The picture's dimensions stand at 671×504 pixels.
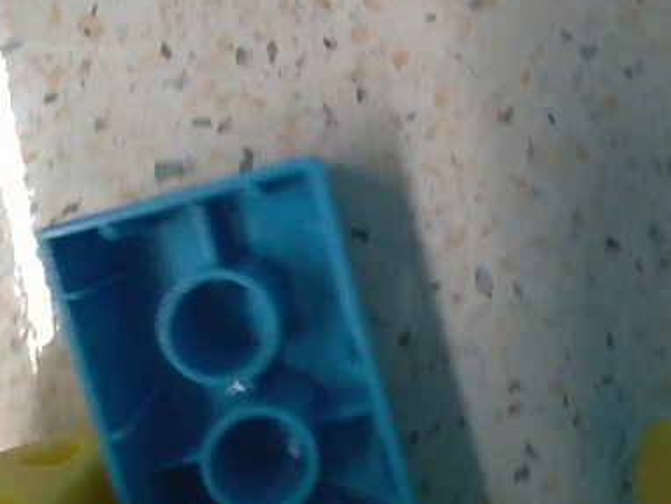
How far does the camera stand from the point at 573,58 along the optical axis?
9.6cm

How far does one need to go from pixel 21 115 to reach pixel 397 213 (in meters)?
0.054

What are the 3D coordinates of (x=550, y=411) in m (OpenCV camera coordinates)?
(0.032, 0.024, 0.102)

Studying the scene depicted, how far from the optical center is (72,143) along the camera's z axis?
9.6 cm

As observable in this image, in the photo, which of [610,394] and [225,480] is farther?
[610,394]

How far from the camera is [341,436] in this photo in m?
0.085

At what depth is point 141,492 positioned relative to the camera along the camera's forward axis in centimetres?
8.3

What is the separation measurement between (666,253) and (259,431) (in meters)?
0.063

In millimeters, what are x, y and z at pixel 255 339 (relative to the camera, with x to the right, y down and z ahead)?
(-10, 11, 86)

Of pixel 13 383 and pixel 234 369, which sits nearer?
pixel 234 369

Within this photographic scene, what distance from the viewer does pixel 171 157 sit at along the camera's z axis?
97 millimetres

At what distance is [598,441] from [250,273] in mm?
59

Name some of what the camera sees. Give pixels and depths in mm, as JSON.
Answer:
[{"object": "upturned blue brick", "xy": [238, 401], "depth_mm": 82}]

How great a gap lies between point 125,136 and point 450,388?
0.192 ft

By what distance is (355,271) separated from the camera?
99mm

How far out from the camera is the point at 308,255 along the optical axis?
0.089 metres

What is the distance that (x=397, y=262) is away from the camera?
3.89 inches
